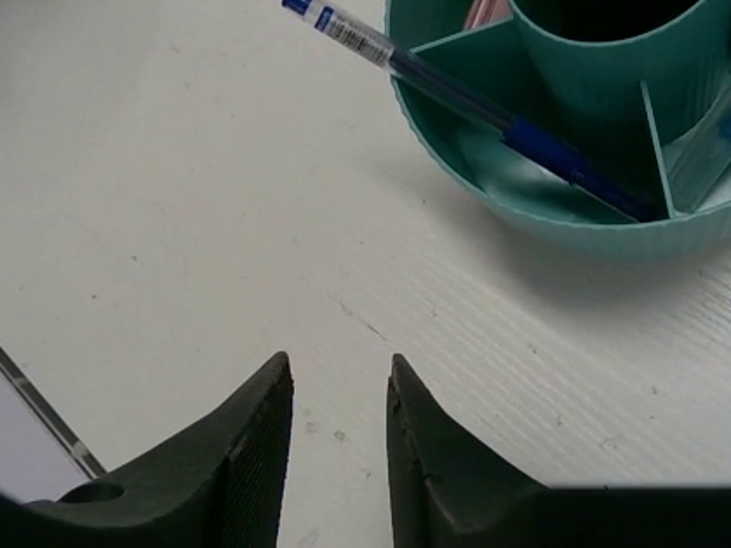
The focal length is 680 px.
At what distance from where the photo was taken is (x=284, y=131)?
0.352 m

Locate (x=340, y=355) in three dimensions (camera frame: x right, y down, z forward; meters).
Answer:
(-0.012, 0.039, 0.323)

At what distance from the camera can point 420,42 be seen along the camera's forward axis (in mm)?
247

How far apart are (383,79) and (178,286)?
153mm

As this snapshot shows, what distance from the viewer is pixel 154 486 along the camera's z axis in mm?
79

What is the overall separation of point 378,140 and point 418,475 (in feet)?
0.858

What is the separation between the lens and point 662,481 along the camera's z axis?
0.857ft

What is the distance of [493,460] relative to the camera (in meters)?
0.090

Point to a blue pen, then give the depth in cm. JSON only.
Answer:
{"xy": [420, 61], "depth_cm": 21.9}

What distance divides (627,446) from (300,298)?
6.39 inches

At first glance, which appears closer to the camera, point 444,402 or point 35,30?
point 444,402

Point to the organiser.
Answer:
(576, 214)

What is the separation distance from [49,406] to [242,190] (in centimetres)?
17.4

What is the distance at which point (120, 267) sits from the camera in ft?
1.259

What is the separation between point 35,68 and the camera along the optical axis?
433 millimetres

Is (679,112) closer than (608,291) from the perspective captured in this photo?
Yes

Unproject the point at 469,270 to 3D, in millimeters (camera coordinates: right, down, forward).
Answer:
(46, -1, 303)

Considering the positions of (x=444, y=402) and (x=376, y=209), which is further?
(x=376, y=209)

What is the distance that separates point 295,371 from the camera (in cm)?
33.2
